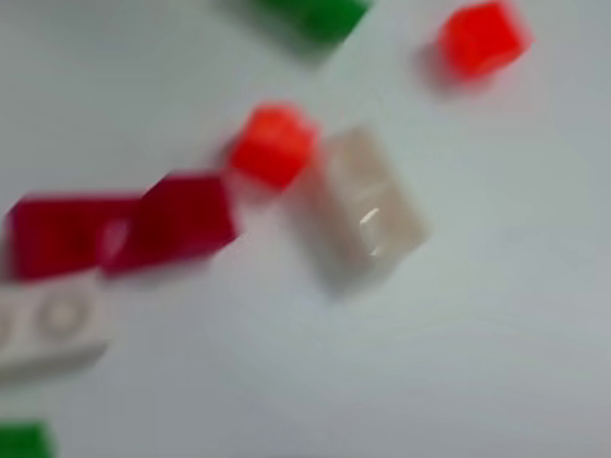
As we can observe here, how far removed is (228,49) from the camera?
0.971 ft

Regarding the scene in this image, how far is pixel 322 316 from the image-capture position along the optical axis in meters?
0.275

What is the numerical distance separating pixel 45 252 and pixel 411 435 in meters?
0.091

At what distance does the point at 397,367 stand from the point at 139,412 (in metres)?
0.062

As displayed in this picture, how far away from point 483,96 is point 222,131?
75 mm

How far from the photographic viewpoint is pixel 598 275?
1.005 feet

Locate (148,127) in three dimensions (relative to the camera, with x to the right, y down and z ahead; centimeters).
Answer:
(-3.7, -2.4, 27.9)

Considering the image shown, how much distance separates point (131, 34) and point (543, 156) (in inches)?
4.42

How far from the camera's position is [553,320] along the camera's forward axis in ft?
0.972

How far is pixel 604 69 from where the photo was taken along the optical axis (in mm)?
336

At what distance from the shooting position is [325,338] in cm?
27.3

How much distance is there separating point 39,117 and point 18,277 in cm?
4.2

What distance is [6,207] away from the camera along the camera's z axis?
0.258 m

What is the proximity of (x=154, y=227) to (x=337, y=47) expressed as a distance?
0.079 meters

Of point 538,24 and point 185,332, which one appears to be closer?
point 185,332

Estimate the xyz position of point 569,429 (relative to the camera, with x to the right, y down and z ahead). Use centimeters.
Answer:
(6.0, 4.6, 28.6)

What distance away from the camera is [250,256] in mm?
275

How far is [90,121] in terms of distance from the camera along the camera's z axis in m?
0.274

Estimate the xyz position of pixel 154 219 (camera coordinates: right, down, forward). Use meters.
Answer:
(-0.033, -0.002, 0.260)

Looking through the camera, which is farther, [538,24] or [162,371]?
[538,24]
